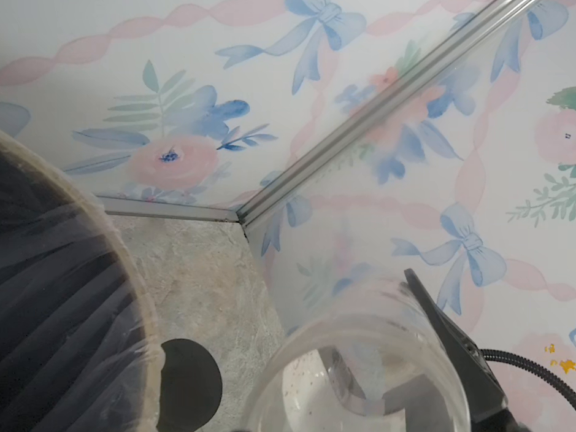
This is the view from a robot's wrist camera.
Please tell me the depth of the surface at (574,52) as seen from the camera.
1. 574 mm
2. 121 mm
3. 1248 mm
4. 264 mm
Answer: 1
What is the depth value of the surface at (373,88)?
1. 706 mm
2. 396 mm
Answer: 1
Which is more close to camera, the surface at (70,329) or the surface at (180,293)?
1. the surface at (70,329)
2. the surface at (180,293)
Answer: 1
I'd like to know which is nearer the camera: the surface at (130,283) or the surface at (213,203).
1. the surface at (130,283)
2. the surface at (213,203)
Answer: 1
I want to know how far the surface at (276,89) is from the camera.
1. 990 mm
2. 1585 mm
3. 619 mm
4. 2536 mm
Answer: 3
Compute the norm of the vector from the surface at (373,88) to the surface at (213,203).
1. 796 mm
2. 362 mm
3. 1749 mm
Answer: 2
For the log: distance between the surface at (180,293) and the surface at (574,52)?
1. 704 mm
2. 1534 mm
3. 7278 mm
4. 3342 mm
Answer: 1
